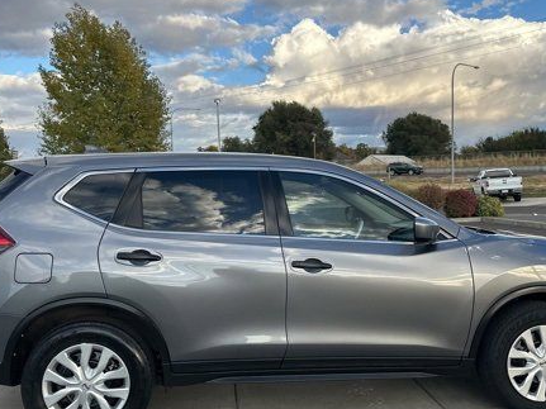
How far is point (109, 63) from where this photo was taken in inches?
928

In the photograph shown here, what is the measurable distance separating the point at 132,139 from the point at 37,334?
849 inches

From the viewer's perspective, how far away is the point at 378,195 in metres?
3.81

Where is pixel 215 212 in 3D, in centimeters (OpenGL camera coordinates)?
(-36, -5, -370)

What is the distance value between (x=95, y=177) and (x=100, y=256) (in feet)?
1.75

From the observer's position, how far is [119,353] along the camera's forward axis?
3.49 m

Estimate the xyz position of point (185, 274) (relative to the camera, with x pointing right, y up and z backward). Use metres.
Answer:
(-0.52, -0.42, -3.50)

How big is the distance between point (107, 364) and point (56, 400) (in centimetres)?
36

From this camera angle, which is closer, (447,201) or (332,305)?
(332,305)

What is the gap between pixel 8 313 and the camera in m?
3.40

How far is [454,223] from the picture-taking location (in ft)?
12.9

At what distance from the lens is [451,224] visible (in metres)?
3.89

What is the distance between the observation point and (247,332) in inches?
140

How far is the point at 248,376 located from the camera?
11.8 feet

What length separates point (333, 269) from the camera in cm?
359

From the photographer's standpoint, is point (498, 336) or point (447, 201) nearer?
point (498, 336)

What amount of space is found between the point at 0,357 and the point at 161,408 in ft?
3.81

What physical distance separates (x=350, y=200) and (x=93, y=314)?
1.75 metres

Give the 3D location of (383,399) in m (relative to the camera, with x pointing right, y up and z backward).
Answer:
(0.79, -1.39, -4.14)

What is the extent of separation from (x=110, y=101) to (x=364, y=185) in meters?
21.2
